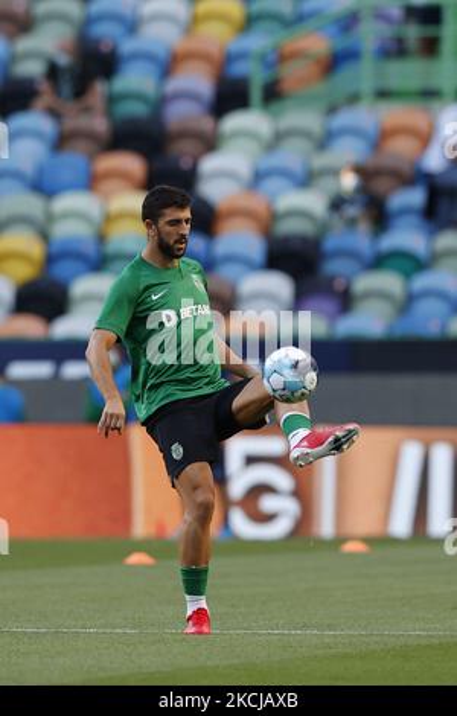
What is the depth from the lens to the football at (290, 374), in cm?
1064.8
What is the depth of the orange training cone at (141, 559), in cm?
1792.2
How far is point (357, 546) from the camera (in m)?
19.44
